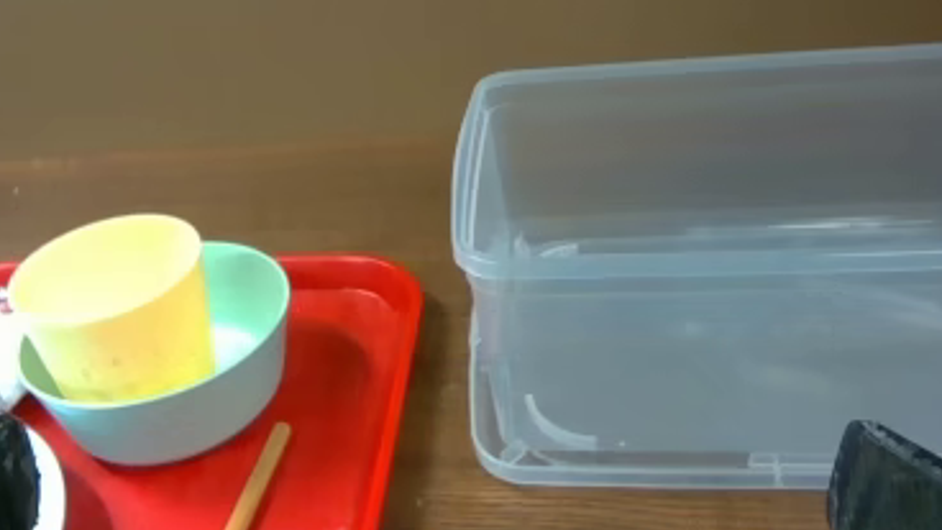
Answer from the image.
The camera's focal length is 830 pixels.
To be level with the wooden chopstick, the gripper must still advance 6.5 inches.
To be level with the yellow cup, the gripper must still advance 8.4 inches.
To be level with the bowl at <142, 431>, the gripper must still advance 7.0 inches.
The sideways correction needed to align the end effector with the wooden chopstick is 2.8 inches left.
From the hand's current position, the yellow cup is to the left.
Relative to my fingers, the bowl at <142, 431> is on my left.
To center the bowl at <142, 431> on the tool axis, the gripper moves 4.5 inches left and 6.4 inches down.
